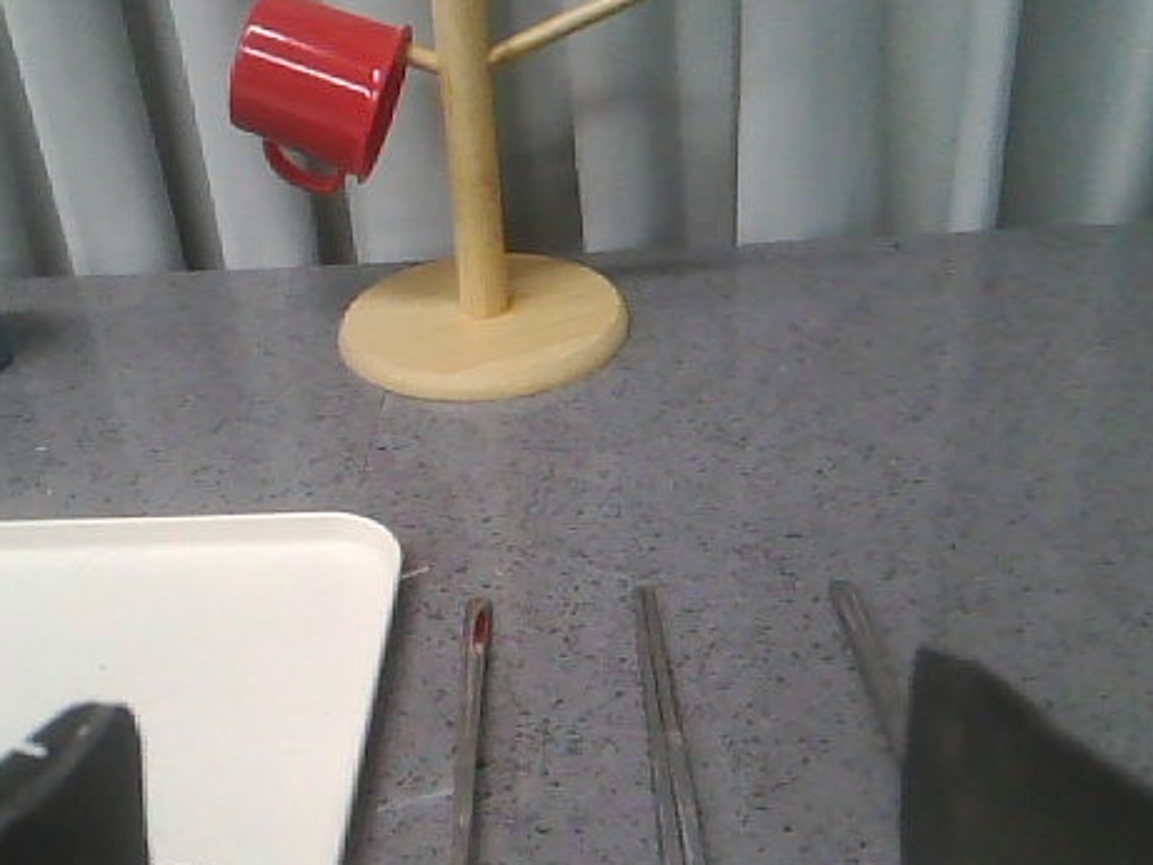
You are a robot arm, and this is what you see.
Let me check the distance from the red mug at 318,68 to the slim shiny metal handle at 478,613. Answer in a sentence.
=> From the red mug at 318,68 to the slim shiny metal handle at 478,613 it is 262 mm.
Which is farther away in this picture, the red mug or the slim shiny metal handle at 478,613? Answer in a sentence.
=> For the red mug versus the slim shiny metal handle at 478,613, the deeper object is the red mug.
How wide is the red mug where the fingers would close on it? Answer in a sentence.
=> In reality, the red mug is 75 mm wide.
